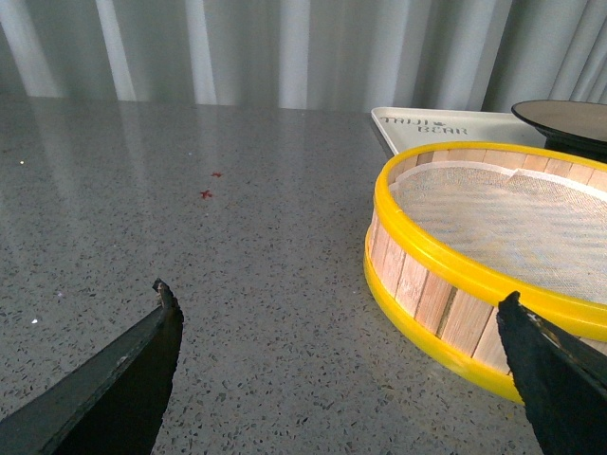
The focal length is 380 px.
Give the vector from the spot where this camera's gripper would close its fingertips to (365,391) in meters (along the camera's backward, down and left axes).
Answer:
(-0.092, 0.063, -0.022)

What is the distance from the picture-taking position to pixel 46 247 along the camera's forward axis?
0.284 m

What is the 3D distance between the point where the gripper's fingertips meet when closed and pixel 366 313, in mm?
147

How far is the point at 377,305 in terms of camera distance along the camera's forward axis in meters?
0.248

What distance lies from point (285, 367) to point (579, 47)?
0.693 metres

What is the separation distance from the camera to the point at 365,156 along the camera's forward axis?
18.59 inches

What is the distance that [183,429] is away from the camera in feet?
0.563

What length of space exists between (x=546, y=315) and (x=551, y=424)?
0.318ft

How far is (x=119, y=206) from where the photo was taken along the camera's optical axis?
34.4cm

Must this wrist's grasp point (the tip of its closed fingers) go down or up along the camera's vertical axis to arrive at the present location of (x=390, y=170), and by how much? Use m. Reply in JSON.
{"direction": "up", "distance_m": 0.064}

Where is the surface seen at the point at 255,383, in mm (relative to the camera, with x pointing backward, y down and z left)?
(-194, 77, 24)

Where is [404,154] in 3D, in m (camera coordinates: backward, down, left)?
(-0.301, -0.063, -0.081)

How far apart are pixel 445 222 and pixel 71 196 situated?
0.334m

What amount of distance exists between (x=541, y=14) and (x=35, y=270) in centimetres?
73.1

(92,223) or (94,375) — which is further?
(92,223)

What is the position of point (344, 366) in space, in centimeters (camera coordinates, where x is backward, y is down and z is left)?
(-20.6, 7.2, -2.3)

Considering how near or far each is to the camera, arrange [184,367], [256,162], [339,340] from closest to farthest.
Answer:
[184,367]
[339,340]
[256,162]

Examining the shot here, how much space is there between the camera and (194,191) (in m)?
0.374

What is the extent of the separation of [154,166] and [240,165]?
0.313 feet

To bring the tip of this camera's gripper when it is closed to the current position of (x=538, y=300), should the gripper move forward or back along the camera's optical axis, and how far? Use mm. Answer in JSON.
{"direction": "forward", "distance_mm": 62}

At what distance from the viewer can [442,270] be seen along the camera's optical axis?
0.618 feet

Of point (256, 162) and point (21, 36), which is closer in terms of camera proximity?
point (256, 162)

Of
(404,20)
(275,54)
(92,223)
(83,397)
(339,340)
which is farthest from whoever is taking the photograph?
(275,54)

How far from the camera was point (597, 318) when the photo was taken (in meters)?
0.157

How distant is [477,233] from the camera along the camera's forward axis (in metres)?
0.278

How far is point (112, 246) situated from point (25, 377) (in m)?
0.117

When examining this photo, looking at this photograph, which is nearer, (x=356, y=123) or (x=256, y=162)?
(x=256, y=162)
